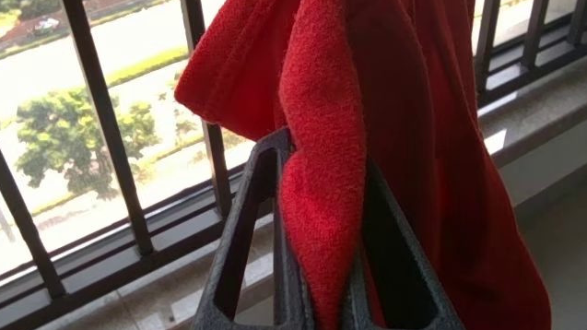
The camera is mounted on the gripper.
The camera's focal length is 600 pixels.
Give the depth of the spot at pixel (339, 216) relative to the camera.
3 inches.
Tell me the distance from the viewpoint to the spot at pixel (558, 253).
48 inches.
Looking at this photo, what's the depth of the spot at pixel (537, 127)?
42 inches.
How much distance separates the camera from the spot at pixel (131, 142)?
30 inches.
